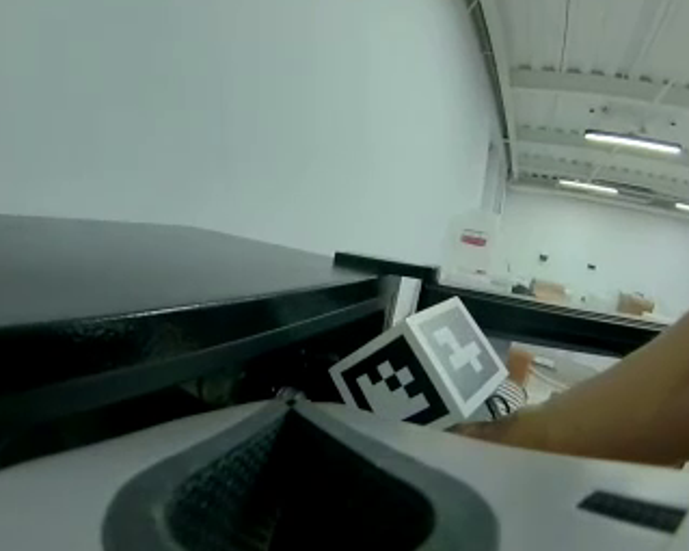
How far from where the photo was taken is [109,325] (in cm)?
9.3

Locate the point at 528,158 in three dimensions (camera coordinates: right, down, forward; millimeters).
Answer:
(2711, -1621, 4378)

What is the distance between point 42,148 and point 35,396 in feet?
1.226

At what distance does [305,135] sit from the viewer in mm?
704

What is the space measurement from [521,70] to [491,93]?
0.408 metres

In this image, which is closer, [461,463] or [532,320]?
[461,463]

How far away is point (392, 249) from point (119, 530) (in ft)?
4.410

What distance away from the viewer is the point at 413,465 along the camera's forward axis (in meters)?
0.074

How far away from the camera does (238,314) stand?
5.81 inches

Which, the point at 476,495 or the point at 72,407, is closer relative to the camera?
the point at 476,495

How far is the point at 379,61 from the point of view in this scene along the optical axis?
92.2cm

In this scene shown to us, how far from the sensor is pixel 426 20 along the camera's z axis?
4.001ft

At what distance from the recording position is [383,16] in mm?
890

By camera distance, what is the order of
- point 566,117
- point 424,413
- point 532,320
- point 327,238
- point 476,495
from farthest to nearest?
point 566,117 → point 327,238 → point 532,320 → point 424,413 → point 476,495

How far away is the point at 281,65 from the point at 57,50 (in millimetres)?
434

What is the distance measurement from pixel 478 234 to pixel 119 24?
245.9 cm

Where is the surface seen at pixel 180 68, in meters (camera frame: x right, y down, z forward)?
(-0.241, -0.317, 0.394)

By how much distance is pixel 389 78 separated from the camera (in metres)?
1.011

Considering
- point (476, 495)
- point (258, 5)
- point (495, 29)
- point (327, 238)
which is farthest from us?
point (495, 29)

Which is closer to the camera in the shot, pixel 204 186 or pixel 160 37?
pixel 160 37

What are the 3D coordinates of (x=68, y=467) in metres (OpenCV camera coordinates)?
(-0.060, 0.046, 0.053)

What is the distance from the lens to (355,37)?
0.781m

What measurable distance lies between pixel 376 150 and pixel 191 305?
3.367 ft
